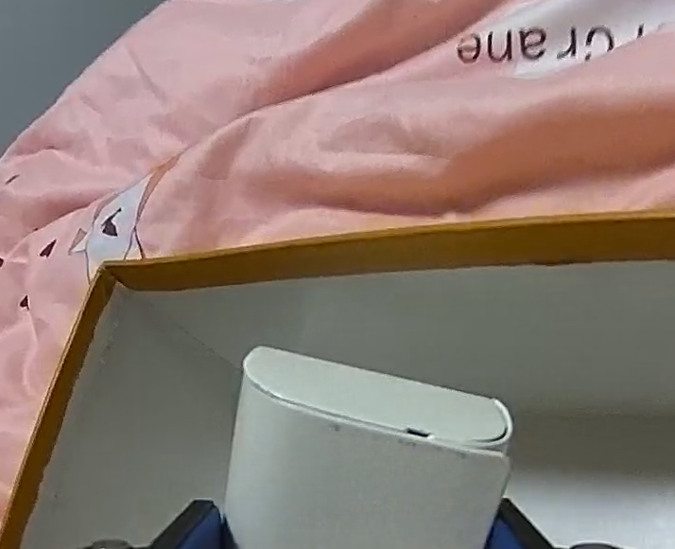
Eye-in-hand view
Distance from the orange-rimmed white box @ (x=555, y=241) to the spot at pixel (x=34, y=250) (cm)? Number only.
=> 38.0
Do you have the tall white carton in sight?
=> yes
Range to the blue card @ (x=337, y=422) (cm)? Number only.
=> blue card not found
